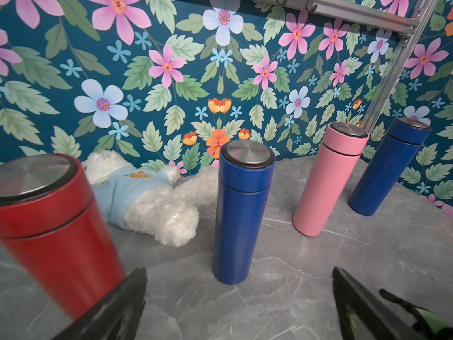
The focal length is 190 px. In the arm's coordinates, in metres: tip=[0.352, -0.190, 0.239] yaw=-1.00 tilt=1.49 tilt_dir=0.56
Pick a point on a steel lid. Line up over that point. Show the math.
Steel lid: at (249, 153)
Going straight down, the gripper lands: below the image
Offset right in the image: about 0.006 m
Offset up in the image: about 0.132 m
Image right, in the arm's axes = (cos(yaw), sin(yaw)) = (cos(-1.00), sin(-1.00)) = (0.540, -0.841)
Image up, in the arm's axes = (-sin(yaw), cos(yaw)) = (0.841, 0.540)
Move = offset right * image right + offset up * image up = 0.006 * (0.540, -0.841) + 0.132 * (0.841, 0.540) = (0.114, 0.066) m
New position = tip + move = (0.352, -0.190) + (0.114, 0.066) = (0.466, -0.124) m
Length of the move = sqrt(0.114^2 + 0.066^2) = 0.132 m
Lined up already (within 0.02 m)? 0.132 >= 0.02, so no
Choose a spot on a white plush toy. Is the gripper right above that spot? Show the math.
White plush toy: at (139, 201)
Going straight down, the gripper lands: below the image
Offset right in the image: about -0.154 m
Offset up in the image: about 0.184 m
Image right, in the arm's axes = (cos(yaw), sin(yaw)) = (cos(-1.00), sin(-1.00)) = (0.540, -0.841)
Image up, in the arm's axes = (-sin(yaw), cos(yaw)) = (0.841, 0.540)
Move = offset right * image right + offset up * image up = -0.154 * (0.540, -0.841) + 0.184 * (0.841, 0.540) = (0.072, 0.229) m
New position = tip + move = (0.352, -0.190) + (0.072, 0.229) = (0.424, 0.039) m
Length of the move = sqrt(0.072^2 + 0.229^2) = 0.240 m
Lined up (within 0.02 m)? 0.240 >= 0.02, so no
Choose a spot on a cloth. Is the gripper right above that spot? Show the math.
Cloth: at (130, 181)
Going straight down, the gripper lands: below the image
Offset right in the image: about -0.186 m
Offset up in the image: about 0.221 m
Image right, in the arm's axes = (cos(yaw), sin(yaw)) = (cos(-1.00), sin(-1.00)) = (0.540, -0.841)
Image up, in the arm's axes = (-sin(yaw), cos(yaw)) = (0.841, 0.540)
Move = offset right * image right + offset up * image up = -0.186 * (0.540, -0.841) + 0.221 * (0.841, 0.540) = (0.085, 0.276) m
New position = tip + move = (0.352, -0.190) + (0.085, 0.276) = (0.437, 0.086) m
Length of the move = sqrt(0.085^2 + 0.276^2) = 0.289 m
Lined up (within 0.02 m)? 0.289 >= 0.02, so no
